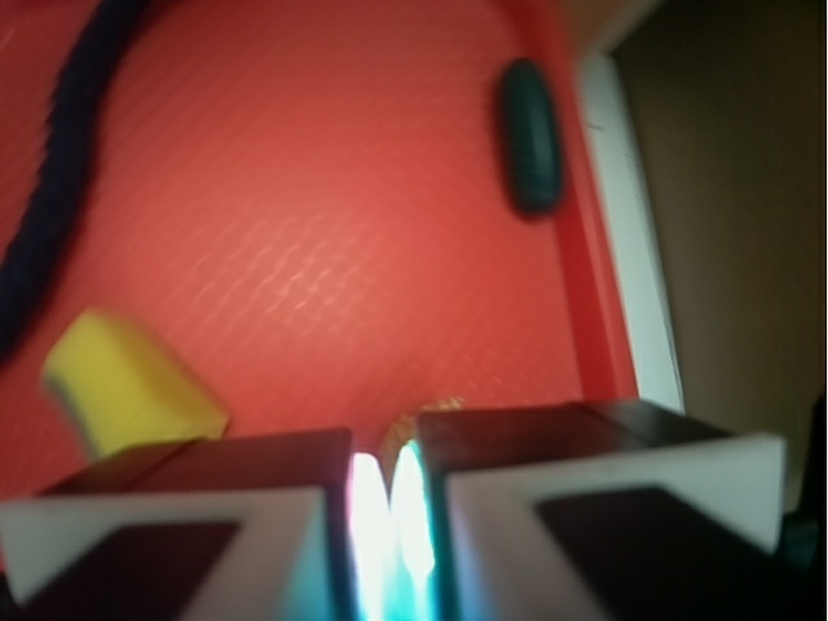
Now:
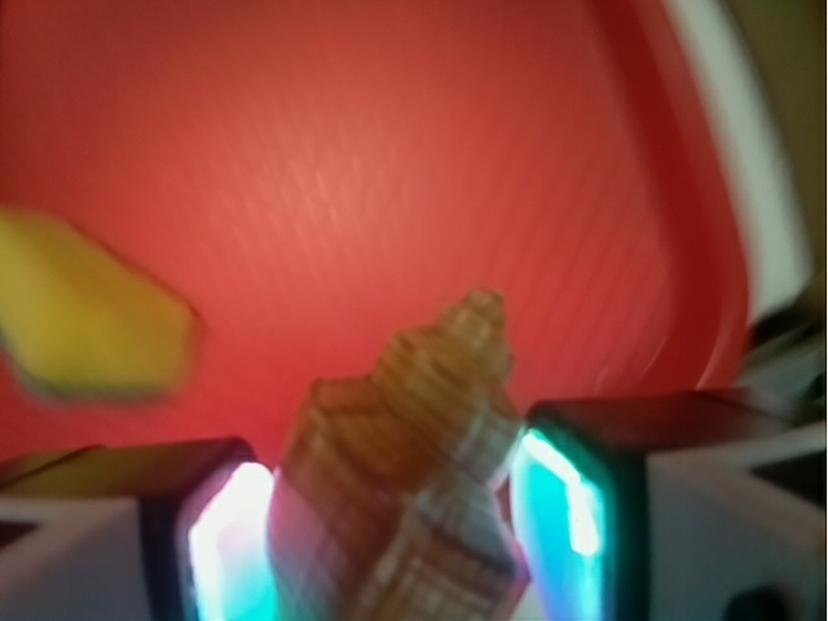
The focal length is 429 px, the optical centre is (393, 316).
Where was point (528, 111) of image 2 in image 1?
[475, 286]
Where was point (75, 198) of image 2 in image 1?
[105, 288]
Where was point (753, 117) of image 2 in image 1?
[641, 307]
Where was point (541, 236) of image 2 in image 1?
[472, 379]
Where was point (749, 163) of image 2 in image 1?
[633, 342]
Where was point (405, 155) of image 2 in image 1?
[381, 304]
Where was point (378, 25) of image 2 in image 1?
[377, 204]
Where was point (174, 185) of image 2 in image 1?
[194, 295]
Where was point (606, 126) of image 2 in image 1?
[529, 304]
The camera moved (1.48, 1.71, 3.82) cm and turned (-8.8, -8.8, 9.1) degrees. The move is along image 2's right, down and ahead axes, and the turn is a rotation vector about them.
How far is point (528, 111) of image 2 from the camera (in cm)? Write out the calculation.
Same point in image 1: (475, 286)
Lens distortion: small
Without the rotation = (475, 286) rotated by (8.8, 8.8, -9.1) degrees = (537, 197)
Shift in y = 197 − 111 = 86 px
Pixels from centre = 197 − 316 = -119 px
Depth = (focal length × move down − pixels from centre × move ahead) ÷ shift = (429 × 1.71 − (-119) × 3.82) ÷ 86 = (733.59 − (-454.58)) ÷ 86 = 1188.17 ÷ 86 = 13.8 cm
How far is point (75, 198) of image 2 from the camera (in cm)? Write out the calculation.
Same point in image 1: (105, 288)
Lens distortion: too large to triangulate
Depth ≈ 12.6 cm
